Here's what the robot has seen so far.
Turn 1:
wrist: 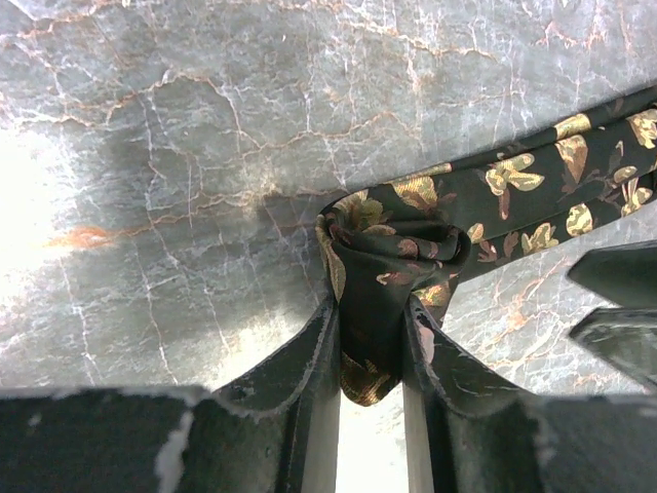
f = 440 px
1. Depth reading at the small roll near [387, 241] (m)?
Somewhere near 0.125 m.
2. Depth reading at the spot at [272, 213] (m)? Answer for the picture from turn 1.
Its depth is about 0.152 m.
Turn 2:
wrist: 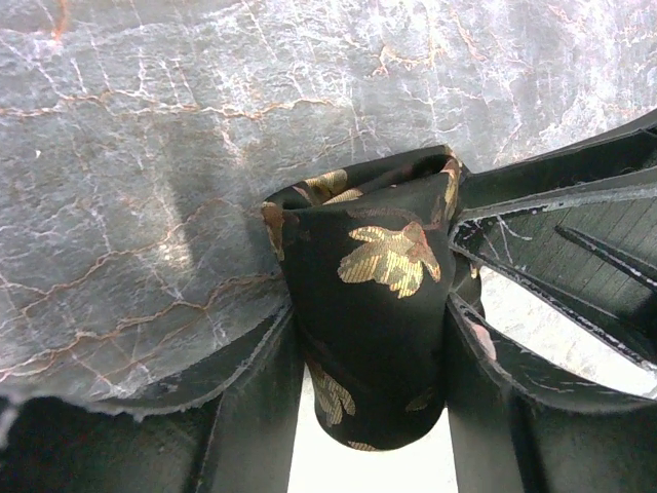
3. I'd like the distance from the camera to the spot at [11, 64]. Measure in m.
The camera is 0.112 m from the spot at [11, 64].
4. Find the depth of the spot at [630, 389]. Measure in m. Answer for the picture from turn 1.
Somewhere near 0.295 m.
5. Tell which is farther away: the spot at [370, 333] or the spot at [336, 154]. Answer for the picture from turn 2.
The spot at [336, 154], I'd say.
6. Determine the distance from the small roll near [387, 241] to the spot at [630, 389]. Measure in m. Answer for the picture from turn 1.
Around 0.283 m.
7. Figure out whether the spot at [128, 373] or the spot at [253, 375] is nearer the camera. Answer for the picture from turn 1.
The spot at [253, 375], I think.
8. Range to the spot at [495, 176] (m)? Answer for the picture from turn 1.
Estimated at 0.177 m.
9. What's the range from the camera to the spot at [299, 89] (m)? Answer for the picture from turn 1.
0.146 m or so.
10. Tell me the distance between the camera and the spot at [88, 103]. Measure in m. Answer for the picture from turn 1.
About 0.124 m from the camera.
